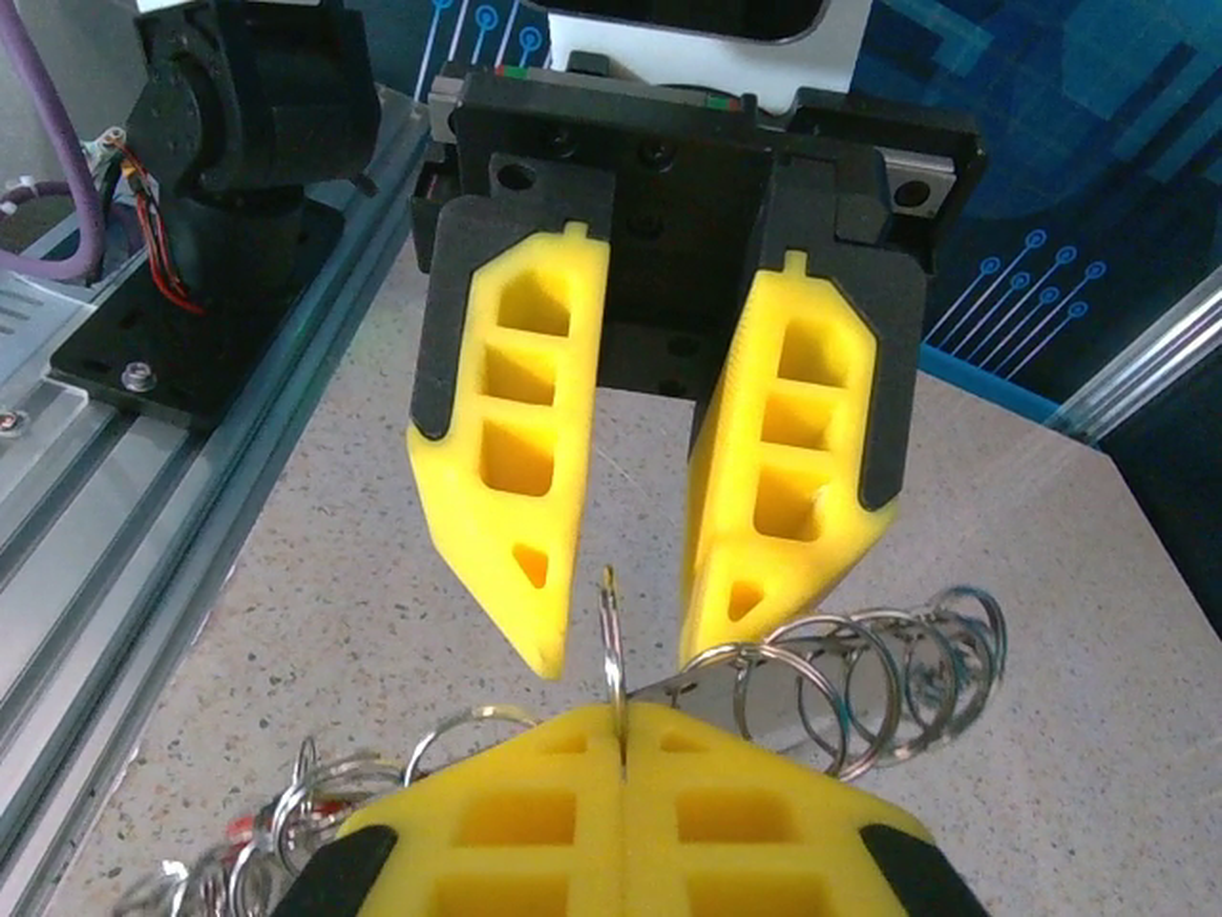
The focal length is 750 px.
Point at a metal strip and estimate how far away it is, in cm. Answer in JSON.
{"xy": [1186, 335], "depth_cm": 71.3}
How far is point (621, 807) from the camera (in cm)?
6.7
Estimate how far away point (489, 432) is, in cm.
10.8
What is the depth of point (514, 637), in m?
0.10
